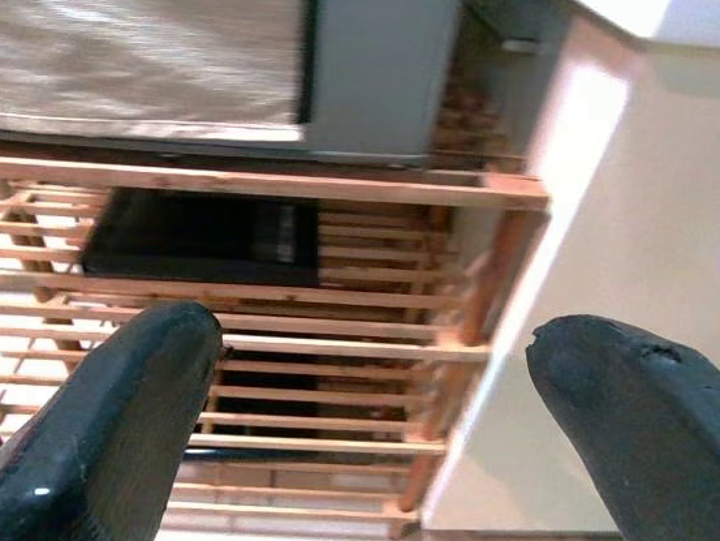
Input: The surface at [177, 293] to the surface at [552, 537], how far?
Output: Taking depth into account, the surface at [177, 293] and the surface at [552, 537] are 69.5 centimetres apart.
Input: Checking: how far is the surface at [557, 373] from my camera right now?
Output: The image puts the surface at [557, 373] at a depth of 9.7 centimetres.
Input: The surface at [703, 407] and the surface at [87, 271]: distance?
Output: Going straight from the surface at [703, 407] to the surface at [87, 271] covers 62.8 centimetres.
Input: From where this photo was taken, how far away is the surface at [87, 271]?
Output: The camera sees the surface at [87, 271] at a depth of 58.6 centimetres.
